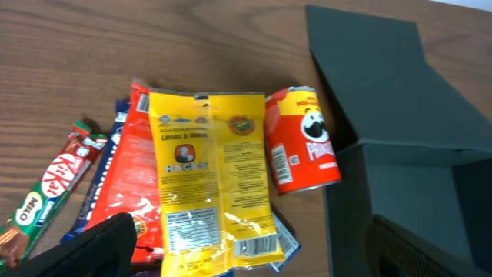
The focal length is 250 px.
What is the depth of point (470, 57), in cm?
42.6
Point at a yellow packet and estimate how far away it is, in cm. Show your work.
Position in the image: (219, 238)
Opposite edges: (159, 184), (266, 175)
Size in pixels = sqrt((266 - 159)^2 + (184 - 175)^2) = 107 px
Real size: about 9.5 cm
Depth = focal length * real size / size in pixels = 250 * 9.5 / 107 = 22.2 cm
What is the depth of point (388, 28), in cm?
40.5
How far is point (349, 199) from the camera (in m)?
0.255
